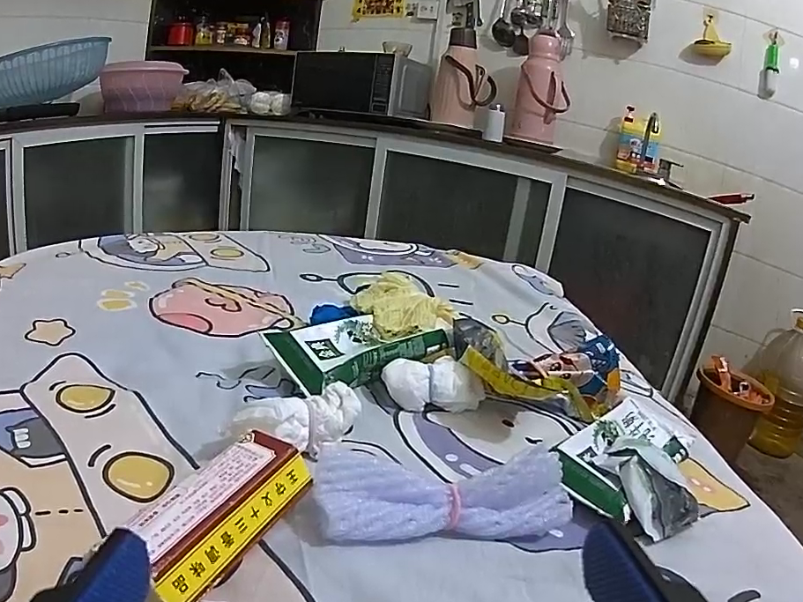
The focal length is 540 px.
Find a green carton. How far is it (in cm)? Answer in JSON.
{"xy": [356, 353], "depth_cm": 44.6}
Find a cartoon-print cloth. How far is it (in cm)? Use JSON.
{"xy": [31, 414], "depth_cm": 34.0}
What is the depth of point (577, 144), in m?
1.76
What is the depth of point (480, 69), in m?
1.68
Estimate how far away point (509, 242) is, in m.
1.50
